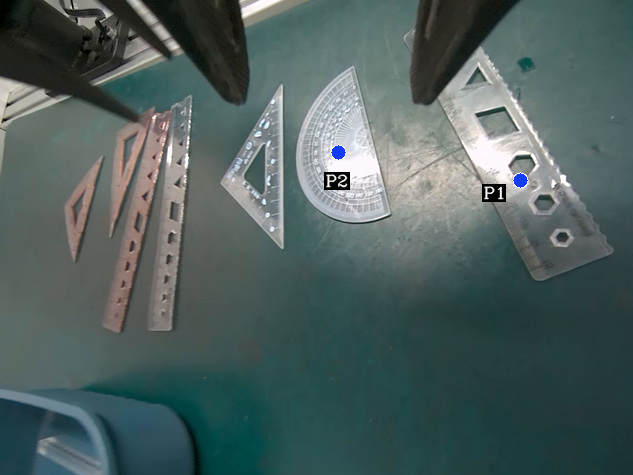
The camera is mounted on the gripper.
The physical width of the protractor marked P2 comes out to 5.6 cm.
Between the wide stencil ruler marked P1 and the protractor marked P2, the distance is 10.6 cm.
